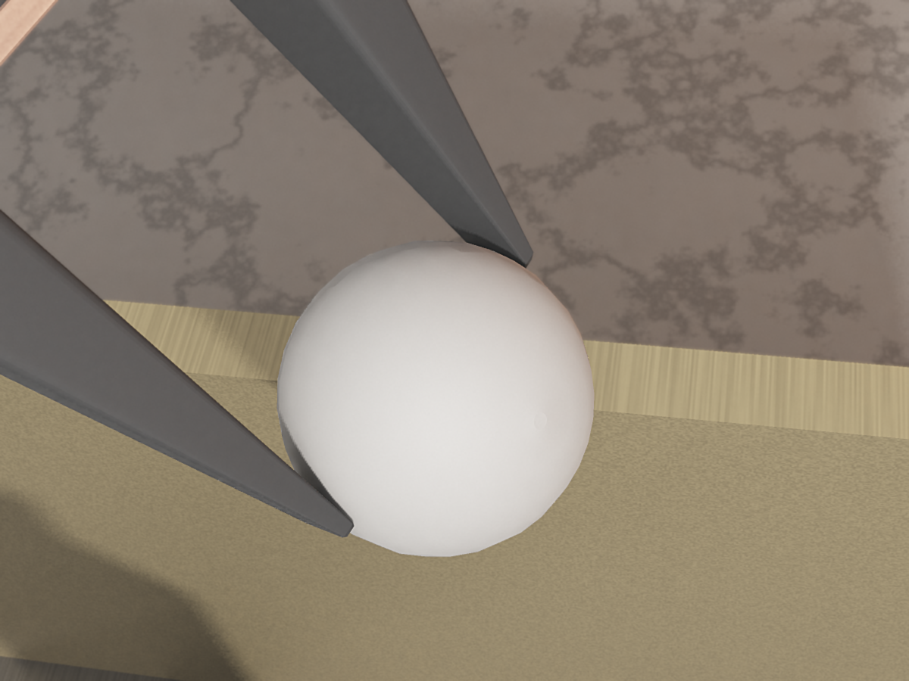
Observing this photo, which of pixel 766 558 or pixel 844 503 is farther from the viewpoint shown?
pixel 766 558

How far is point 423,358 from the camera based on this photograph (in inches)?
9.90

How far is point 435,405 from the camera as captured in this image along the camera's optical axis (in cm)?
25.0

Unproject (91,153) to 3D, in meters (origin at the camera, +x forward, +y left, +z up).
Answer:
(1.728, 0.469, 0.241)

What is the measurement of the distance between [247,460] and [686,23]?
160.7 centimetres

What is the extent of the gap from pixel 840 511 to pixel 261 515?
0.172 m

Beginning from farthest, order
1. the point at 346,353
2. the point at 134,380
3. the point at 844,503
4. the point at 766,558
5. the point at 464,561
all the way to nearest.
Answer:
the point at 464,561
the point at 766,558
the point at 844,503
the point at 346,353
the point at 134,380

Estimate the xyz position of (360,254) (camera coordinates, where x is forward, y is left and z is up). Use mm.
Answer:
(1594, 111, 102)

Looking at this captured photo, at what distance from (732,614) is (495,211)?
0.194 meters

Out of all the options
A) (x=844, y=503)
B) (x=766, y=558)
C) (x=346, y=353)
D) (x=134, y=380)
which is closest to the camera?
(x=134, y=380)

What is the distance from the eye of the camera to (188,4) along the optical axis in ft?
6.130

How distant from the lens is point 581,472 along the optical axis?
35.3 centimetres

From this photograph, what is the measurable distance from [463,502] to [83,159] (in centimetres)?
156.7

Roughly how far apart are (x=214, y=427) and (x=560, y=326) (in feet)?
0.239

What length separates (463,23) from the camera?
1.794 m

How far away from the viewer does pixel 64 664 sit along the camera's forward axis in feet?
1.910

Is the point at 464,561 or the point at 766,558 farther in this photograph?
the point at 464,561

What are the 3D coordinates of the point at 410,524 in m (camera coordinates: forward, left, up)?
(0.261, 0.009, -0.036)

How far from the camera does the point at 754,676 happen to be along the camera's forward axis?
45.8 cm

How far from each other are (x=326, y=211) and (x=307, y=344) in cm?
138.7

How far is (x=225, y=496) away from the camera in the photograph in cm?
40.4

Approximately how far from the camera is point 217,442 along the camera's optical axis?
0.787ft
